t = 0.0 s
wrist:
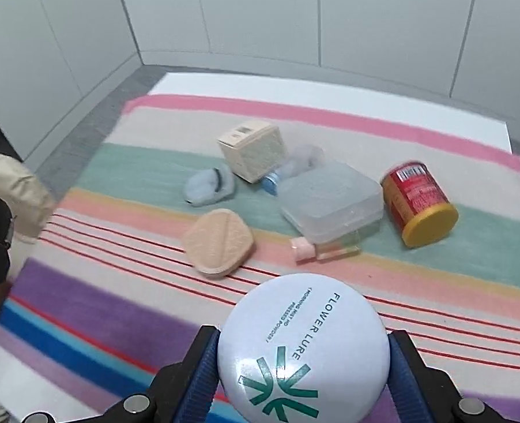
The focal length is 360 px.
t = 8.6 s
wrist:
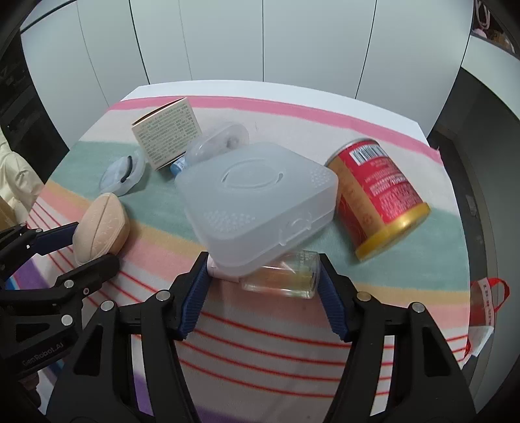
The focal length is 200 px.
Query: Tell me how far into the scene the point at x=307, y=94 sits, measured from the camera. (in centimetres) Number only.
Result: 24.7
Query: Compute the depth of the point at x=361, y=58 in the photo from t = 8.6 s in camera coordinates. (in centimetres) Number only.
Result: 59.9
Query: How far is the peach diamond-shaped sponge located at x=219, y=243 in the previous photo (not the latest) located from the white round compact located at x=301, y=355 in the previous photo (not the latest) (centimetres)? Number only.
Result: 23.1
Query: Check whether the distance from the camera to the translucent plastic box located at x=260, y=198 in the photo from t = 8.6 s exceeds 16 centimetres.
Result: no
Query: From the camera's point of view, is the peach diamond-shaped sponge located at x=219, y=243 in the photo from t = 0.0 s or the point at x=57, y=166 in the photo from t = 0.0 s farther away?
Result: point at x=57, y=166 in the photo from t = 0.0 s
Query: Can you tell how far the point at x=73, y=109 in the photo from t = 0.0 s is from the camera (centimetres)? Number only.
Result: 130.6
